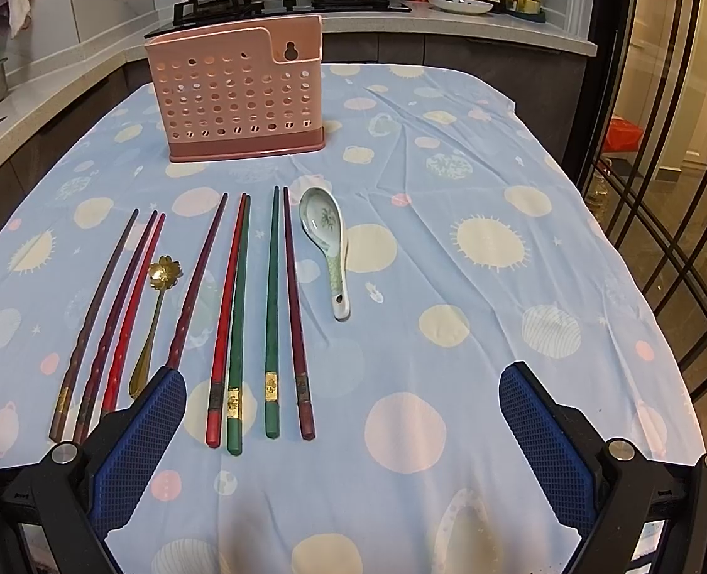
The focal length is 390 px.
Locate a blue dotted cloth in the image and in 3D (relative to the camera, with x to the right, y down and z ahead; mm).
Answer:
[499,279], at (111, -4, 282)

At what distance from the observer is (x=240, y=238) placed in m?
0.307

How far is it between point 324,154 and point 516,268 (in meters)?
0.236

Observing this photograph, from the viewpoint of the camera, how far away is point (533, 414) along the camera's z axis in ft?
0.298

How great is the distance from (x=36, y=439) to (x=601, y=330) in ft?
1.326

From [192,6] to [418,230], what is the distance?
1.164 metres

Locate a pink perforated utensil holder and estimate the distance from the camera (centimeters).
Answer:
(241, 91), 34.8 centimeters

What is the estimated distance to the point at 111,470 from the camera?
6.5 centimetres

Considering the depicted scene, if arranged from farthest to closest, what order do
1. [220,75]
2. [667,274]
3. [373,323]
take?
1. [667,274]
2. [220,75]
3. [373,323]

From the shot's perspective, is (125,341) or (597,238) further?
(597,238)

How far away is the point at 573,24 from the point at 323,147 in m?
1.032

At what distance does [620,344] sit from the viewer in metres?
0.238

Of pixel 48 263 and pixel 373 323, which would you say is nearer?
pixel 373 323

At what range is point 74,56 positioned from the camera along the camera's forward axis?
2.363 feet

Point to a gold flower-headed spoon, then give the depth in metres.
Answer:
(156, 304), 0.262 metres

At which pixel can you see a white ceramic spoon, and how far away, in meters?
(327, 242), 0.307 meters

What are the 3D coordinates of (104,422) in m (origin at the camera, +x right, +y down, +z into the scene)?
(-0.061, 0.035, 0.078)

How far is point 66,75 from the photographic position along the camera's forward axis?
644 millimetres

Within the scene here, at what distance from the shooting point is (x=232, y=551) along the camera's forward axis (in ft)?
0.507

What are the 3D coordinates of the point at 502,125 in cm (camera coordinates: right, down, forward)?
(20.5, -21.7, 47.2)

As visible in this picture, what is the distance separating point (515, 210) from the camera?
0.342 meters
